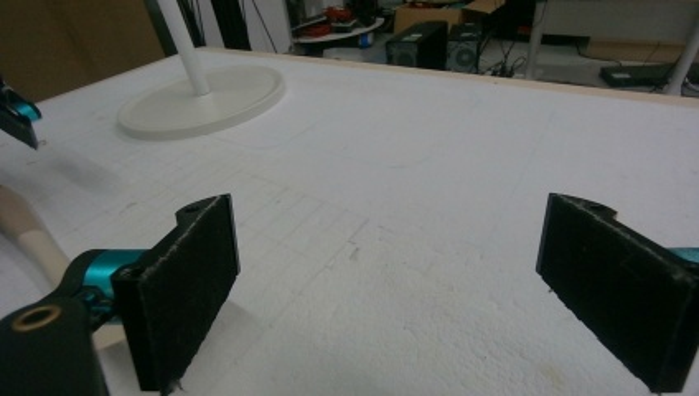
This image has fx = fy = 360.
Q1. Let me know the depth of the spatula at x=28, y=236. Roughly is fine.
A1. Maybe 272 mm.

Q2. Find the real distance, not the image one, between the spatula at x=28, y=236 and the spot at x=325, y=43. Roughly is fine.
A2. I'd say 2963 mm.

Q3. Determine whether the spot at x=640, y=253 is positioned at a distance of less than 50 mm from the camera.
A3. No

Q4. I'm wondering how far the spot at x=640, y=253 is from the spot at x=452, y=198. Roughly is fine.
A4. Roughly 188 mm in a straight line.

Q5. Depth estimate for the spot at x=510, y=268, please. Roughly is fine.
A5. Roughly 198 mm from the viewpoint.

